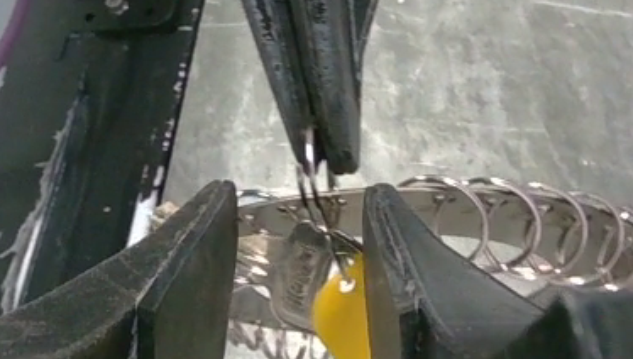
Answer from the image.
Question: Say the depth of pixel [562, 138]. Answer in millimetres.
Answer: 333 mm

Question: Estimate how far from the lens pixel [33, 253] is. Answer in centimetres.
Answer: 37.9 cm

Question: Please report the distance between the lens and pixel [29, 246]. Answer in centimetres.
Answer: 38.1 cm

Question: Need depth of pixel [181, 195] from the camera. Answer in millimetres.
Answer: 375 mm

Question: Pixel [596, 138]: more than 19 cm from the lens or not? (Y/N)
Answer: Y

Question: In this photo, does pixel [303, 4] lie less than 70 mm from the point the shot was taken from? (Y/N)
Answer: N

